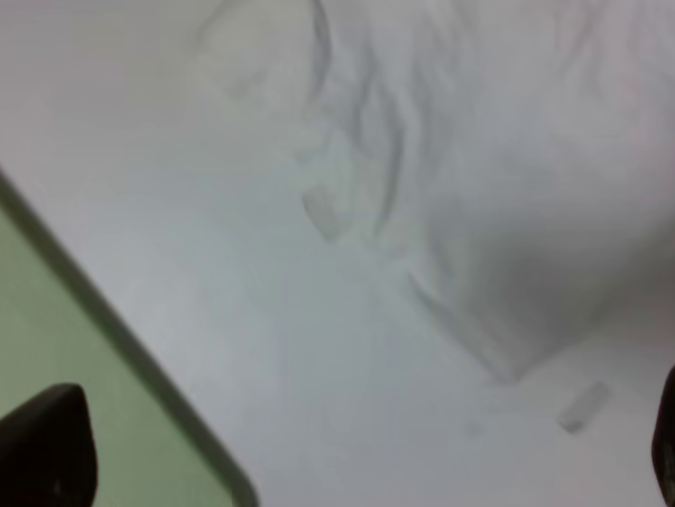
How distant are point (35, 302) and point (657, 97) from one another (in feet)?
1.053

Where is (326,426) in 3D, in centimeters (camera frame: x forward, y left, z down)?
(34.7, 0.5, 8.8)

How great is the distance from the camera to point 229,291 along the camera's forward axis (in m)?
0.350

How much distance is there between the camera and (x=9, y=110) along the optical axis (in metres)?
0.357

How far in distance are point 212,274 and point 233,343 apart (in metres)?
0.037

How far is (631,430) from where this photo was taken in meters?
0.336

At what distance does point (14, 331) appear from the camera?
35.6 cm

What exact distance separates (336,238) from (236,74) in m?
0.097

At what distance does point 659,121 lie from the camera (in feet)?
1.041

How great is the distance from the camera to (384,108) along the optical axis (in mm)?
340

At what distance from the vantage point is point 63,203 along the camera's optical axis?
1.166ft

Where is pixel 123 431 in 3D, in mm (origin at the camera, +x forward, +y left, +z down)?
(353, 109, 91)

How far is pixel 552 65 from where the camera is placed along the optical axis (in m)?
0.333

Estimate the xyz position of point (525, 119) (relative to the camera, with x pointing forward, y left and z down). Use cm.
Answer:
(33.5, -9.2, -6.6)

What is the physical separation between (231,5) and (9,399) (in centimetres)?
23.2

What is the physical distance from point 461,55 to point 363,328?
14.3 centimetres

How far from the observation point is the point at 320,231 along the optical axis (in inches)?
13.58
